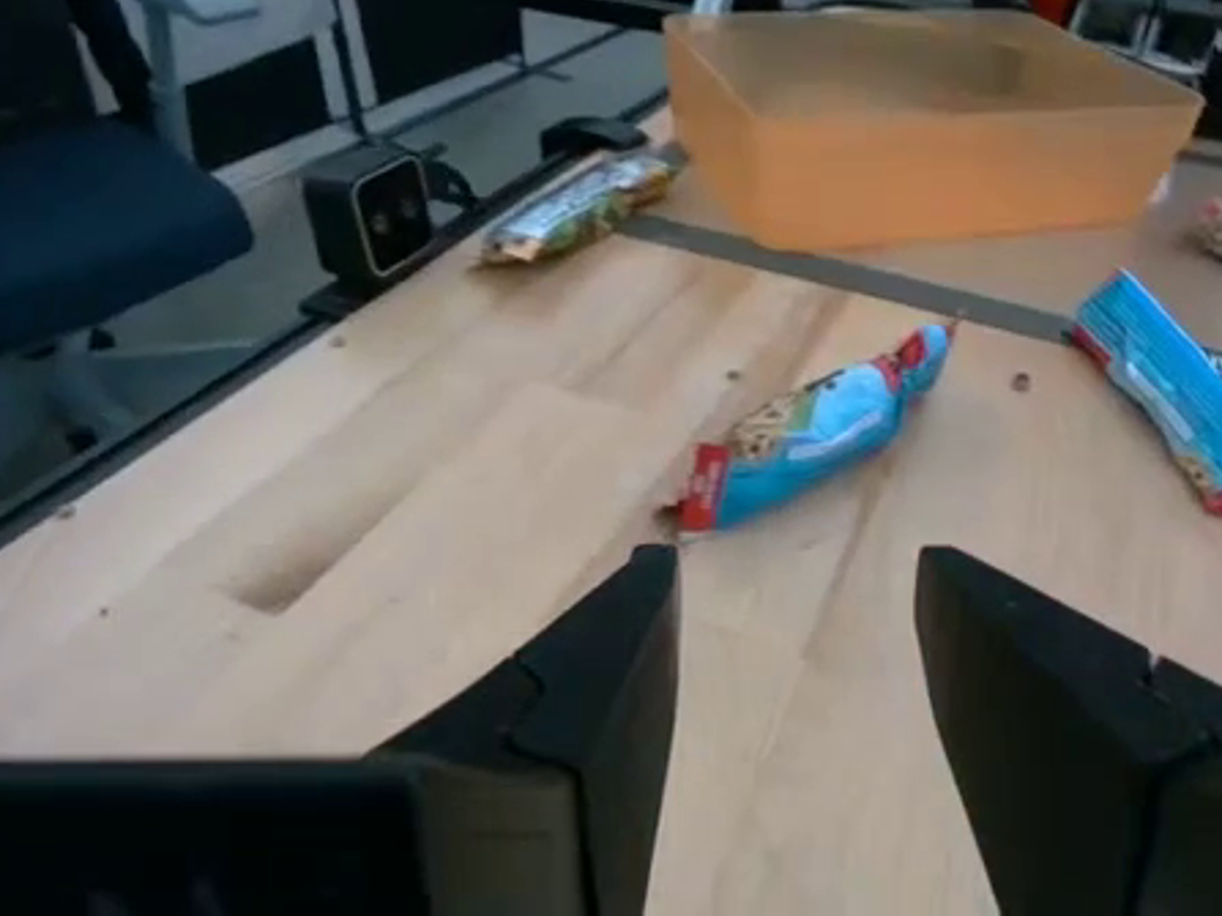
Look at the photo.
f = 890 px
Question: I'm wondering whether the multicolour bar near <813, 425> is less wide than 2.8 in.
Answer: yes

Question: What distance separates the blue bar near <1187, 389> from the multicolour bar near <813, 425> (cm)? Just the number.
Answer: 14.9

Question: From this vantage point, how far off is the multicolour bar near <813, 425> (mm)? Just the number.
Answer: 292

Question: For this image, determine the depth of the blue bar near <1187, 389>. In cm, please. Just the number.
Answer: 32.8

